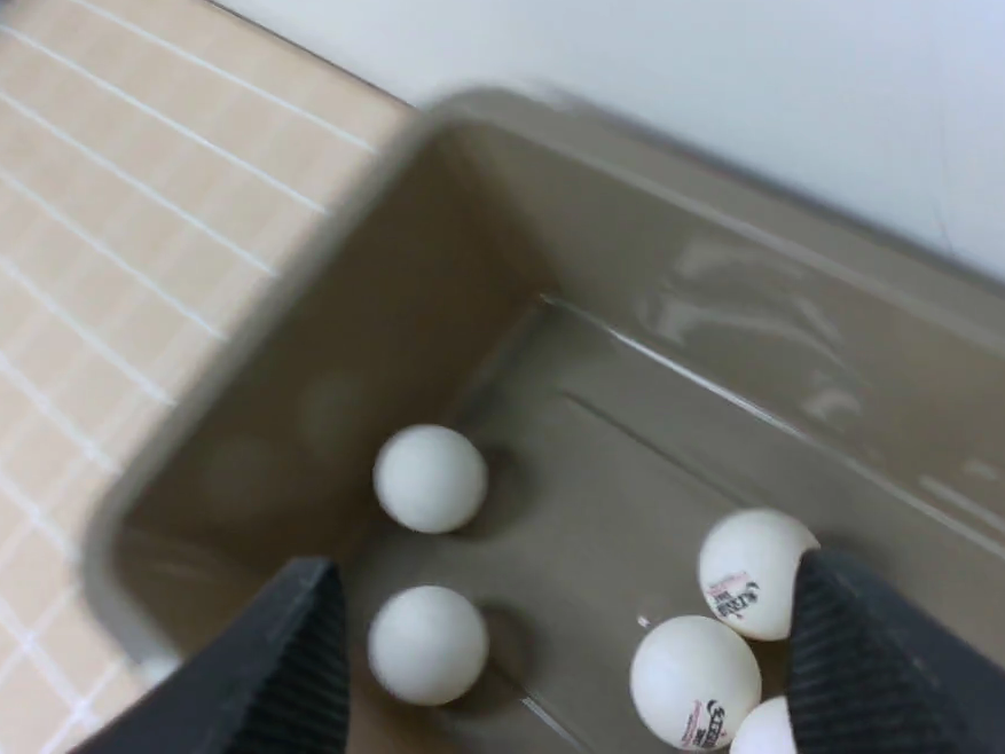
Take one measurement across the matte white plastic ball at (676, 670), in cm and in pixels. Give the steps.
Real span ≈ 3.7 cm
Opposite edges: (639, 645), (743, 717)
Span in pixels = √((743 − 639)² + (717 − 645)²) = 126 px
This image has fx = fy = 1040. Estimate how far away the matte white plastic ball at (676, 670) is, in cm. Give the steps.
Depth = focal length × real span / span in pixels = 1040 × 3.7 / 126 = 30.5 cm
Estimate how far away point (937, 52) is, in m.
0.22
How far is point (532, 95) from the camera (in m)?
0.41
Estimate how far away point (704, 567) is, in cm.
33.3
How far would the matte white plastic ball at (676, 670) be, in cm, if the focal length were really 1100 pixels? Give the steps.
Depth = focal length × real span / span in pixels = 1100 × 3.7 / 126 = 32.3 cm
